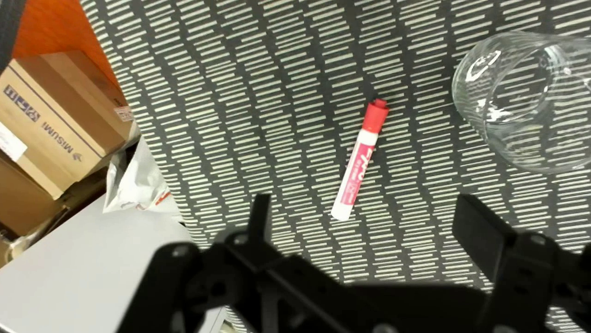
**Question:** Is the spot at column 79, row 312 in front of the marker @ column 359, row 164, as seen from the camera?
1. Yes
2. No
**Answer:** 2. No

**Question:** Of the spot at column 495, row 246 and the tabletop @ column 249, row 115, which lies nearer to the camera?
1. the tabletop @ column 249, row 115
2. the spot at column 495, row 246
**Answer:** 2. the spot at column 495, row 246

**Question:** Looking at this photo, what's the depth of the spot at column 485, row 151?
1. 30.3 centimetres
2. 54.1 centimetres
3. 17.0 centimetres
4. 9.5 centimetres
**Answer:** 1. 30.3 centimetres

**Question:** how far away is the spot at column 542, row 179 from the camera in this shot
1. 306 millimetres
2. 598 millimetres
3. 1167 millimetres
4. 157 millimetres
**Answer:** 1. 306 millimetres

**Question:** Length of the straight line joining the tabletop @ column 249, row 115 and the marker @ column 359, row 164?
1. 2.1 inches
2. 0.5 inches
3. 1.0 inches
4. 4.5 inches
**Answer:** 4. 4.5 inches

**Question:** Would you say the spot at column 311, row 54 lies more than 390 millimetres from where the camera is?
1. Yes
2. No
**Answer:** 2. No

